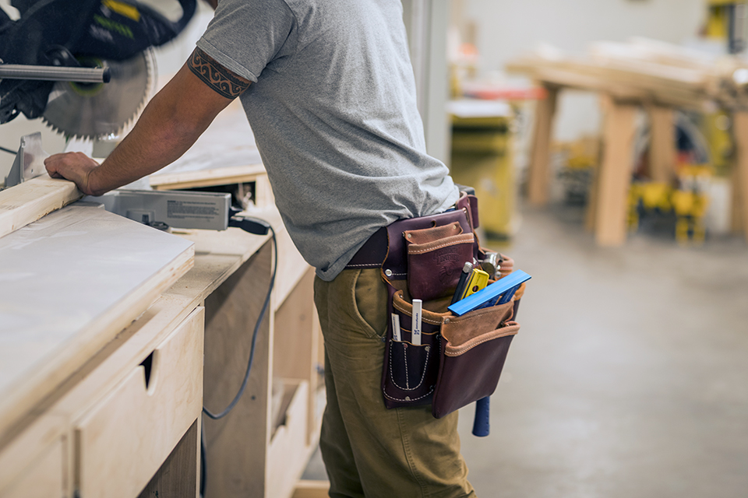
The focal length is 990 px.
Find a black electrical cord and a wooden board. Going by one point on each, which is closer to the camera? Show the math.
Black electrical cord: pixel (254, 338), depth ≈ 201.3 cm
Wooden board: pixel (615, 174), depth ≈ 486.4 cm
Compare the depths: 201.3 < 486.4
Answer: black electrical cord
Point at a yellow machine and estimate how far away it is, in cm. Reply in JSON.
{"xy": [487, 169], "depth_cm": 458.6}
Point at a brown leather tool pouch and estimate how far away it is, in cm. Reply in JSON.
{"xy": [444, 334], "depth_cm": 179.8}
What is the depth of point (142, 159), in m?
1.759
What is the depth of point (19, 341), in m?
1.371
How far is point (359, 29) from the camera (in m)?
1.745
